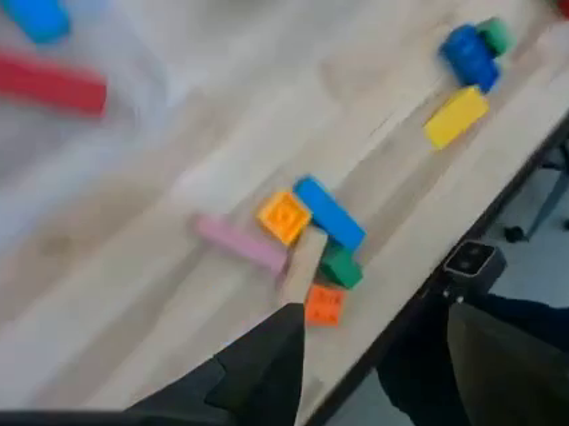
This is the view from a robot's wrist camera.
To be level with the pink bar, the gripper must still advance 22.3cm.
To point right at the yellow block at [464, 108], I need to shift 11.1cm to the right and 3.6cm up.
Straight-line range from the fingertips to the blue block at [330, 215]: 26.7cm.
Relative to my fingers, the pink bar is on my left.
In the gripper's forward direction, the gap from the tips to the yellow block at [464, 108] measures 34.9cm.
